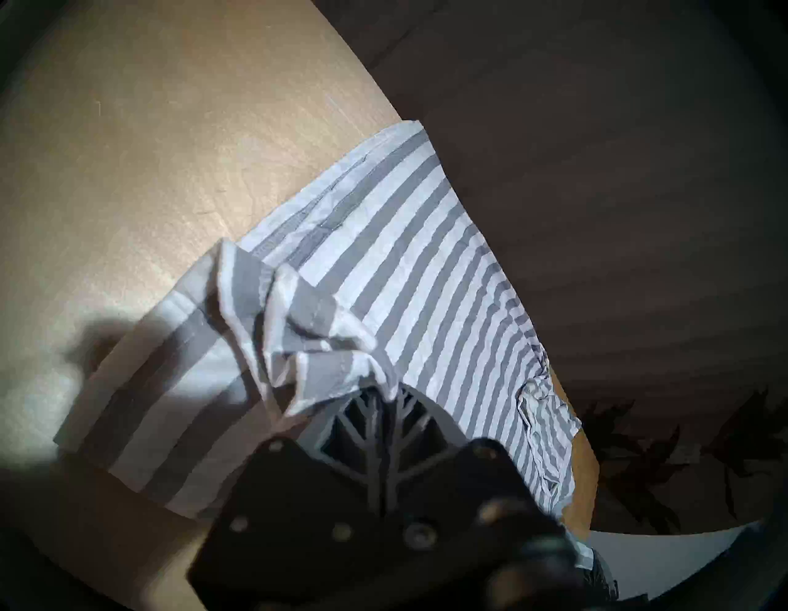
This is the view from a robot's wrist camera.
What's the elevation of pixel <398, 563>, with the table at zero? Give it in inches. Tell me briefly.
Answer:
Its height is 5.5 inches.
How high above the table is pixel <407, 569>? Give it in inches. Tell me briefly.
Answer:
Its height is 5.5 inches.
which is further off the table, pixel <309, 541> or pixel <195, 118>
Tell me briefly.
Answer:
It's pixel <309, 541>.
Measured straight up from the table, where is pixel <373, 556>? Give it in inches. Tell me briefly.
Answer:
It's 5.3 inches up.
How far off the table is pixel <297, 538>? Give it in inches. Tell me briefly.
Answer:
It's 4.8 inches up.
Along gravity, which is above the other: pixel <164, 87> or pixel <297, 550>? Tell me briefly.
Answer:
It's pixel <297, 550>.
